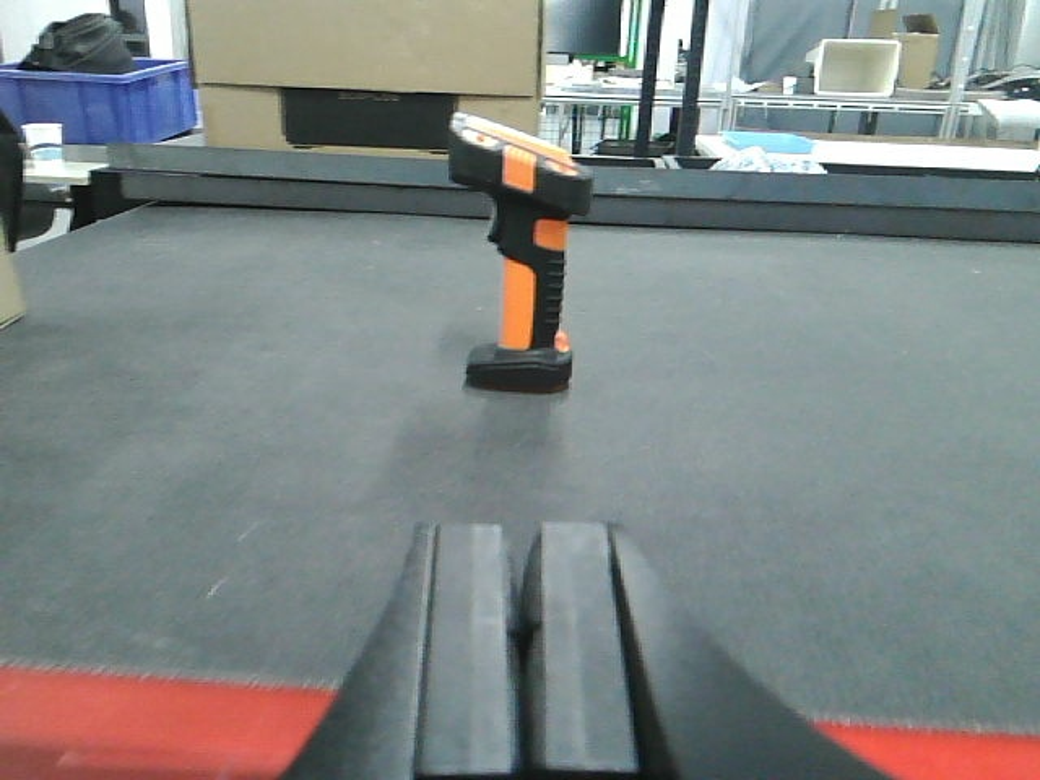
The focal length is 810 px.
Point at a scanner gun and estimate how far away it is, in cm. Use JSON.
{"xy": [520, 254], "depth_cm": 51.6}
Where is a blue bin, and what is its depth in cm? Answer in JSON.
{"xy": [96, 96], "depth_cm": 176.8}
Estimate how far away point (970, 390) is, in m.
0.602
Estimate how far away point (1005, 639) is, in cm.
34.0
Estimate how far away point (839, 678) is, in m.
0.316
